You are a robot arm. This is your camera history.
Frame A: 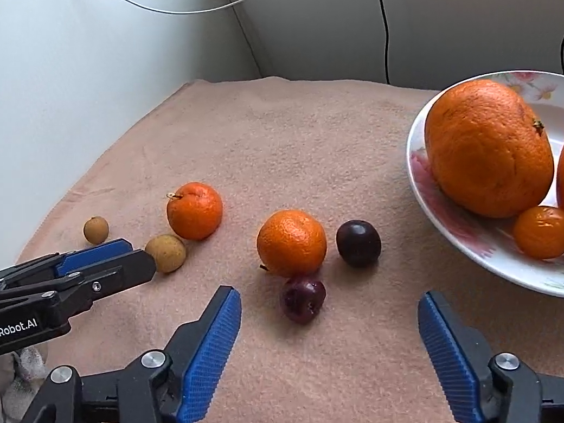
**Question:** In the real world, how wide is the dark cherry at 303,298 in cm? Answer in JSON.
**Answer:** {"answer_cm": 2.1}

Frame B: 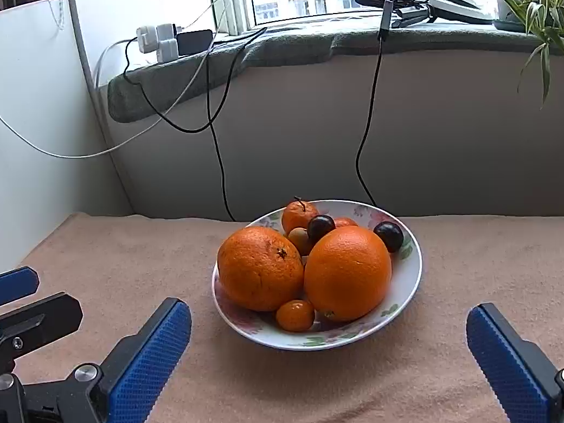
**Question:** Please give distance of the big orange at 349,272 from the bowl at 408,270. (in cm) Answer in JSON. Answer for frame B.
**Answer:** {"answer_cm": 6.4}

